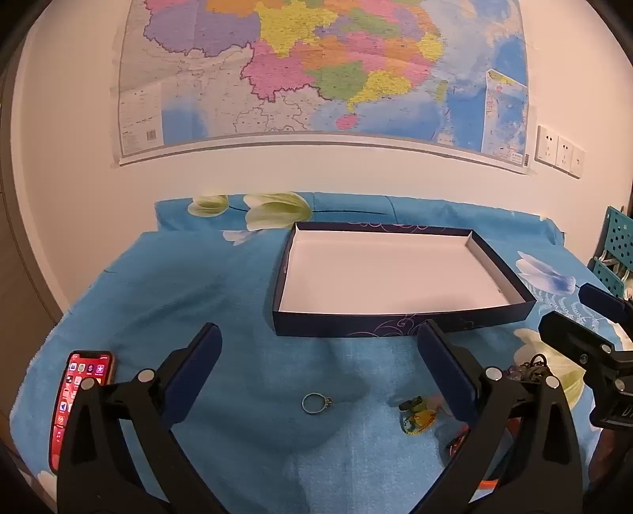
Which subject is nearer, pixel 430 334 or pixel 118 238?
pixel 430 334

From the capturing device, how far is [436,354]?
87 millimetres

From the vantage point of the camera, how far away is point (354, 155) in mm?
397

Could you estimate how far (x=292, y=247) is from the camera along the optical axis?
329 mm

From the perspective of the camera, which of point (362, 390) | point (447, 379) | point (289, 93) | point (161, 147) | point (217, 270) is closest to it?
point (447, 379)

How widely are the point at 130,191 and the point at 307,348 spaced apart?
20.88 inches

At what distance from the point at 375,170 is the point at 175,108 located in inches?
15.82

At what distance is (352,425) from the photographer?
14.0cm

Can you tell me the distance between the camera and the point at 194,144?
38.3 centimetres

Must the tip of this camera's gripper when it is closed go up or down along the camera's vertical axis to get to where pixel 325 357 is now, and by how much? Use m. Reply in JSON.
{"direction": "down", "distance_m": 0.053}

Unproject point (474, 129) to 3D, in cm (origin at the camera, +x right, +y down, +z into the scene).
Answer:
(30.0, -24.2, 35.2)

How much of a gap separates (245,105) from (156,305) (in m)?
0.344

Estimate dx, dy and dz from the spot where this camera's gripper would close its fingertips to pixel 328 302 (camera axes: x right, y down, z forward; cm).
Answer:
(1.1, 1.5, 12.0)

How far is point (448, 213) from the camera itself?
0.420 meters

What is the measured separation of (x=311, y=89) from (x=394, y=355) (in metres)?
0.398

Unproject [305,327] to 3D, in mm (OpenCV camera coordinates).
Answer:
(-11, 63, 205)

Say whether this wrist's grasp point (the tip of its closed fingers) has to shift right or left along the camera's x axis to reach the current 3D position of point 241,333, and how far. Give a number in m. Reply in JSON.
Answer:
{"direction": "left", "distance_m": 0.072}

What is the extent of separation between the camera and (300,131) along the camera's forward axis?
37.8 cm

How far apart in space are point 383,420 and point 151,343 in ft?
0.713

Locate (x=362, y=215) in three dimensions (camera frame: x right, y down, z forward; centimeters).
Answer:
(7.9, -7.0, 42.3)

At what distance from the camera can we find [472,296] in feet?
0.835

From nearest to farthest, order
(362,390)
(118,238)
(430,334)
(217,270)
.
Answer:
1. (430,334)
2. (362,390)
3. (217,270)
4. (118,238)

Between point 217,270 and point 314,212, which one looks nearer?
point 217,270

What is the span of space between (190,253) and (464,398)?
14.20 inches

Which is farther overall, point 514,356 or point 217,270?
point 217,270

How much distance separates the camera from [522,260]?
32.2 cm

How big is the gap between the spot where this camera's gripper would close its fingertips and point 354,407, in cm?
8.6
